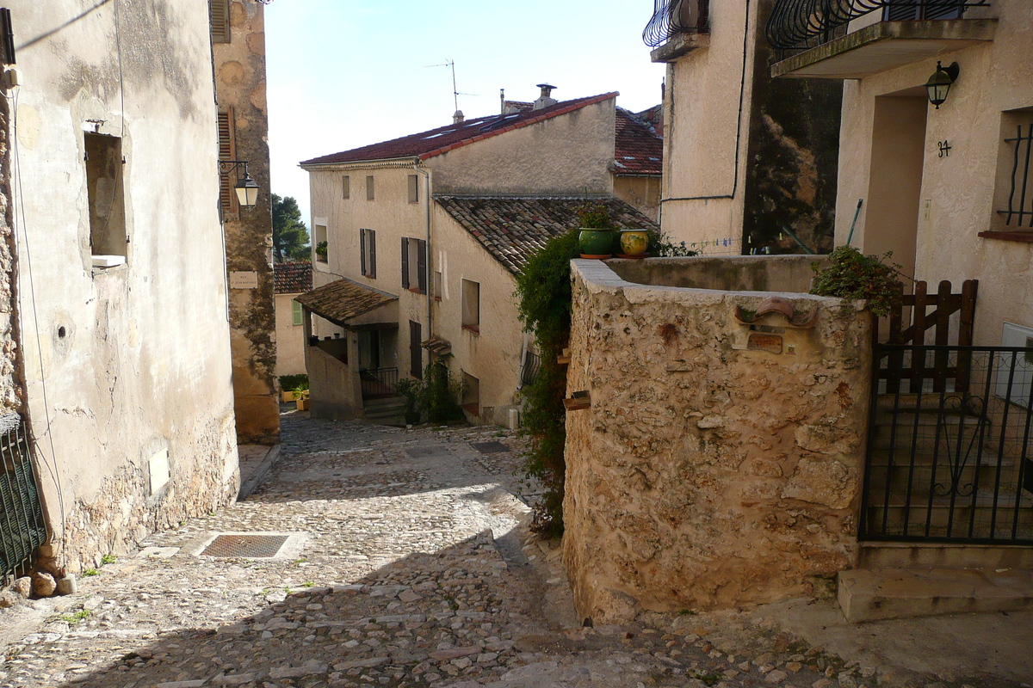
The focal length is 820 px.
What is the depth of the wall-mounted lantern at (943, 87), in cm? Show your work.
Edge pixels: (954, 61), (931, 104)
Actual span ≈ 37.9 cm
Span in the image = sqrt((954 - 931)^2 + (104 - 61)^2) = 49 px
Depth = focal length * actual span / span in the image = 820 * 37.9 / 49 = 634.2 cm
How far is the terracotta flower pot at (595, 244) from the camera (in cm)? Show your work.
Edge pixels: (578, 242), (612, 242)
Actual span ≈ 29.2 cm
Span in the image = 612 - 578 = 34 px
Depth = focal length * actual span / span in the image = 820 * 29.2 / 34 = 704.2 cm
